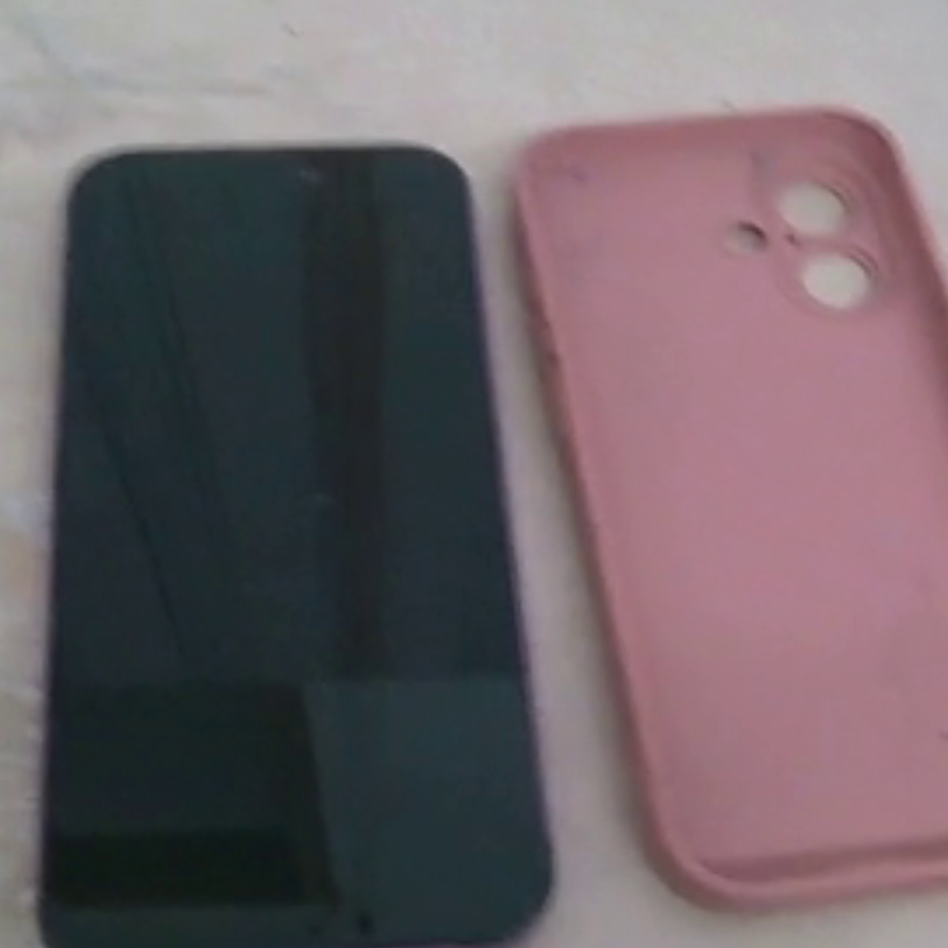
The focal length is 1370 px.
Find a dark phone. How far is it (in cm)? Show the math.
Position in the image: (292, 571)
Edge pixels: (54, 561), (512, 561)
Size in the image = 512 - 54 = 458 px
True size ≈ 6.9 cm
Depth = focal length · true size / size in the image = 1370 · 6.9 / 458 = 20.6 cm
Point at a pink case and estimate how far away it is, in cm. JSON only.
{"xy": [816, 519], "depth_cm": 22.5}
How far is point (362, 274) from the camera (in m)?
0.233
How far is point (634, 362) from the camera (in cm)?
23.5
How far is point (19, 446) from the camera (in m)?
0.222
